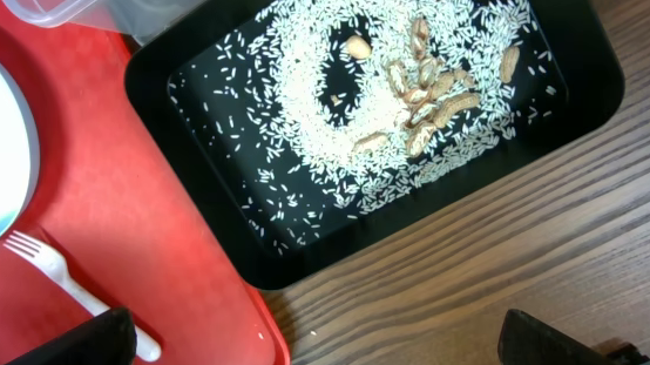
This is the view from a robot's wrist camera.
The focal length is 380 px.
Input: In order to align with the black tray @ [587, 68], should the arm translate left or right?
Output: Right.
Input: How far to go forward till I'm level with the black tray @ [587, 68]?
Output: Around 6.9 in.
Input: How big a vertical shift, in the gripper's frame, aims the gripper at the black tray @ [587, 68]?
Output: Up 1.6 in.
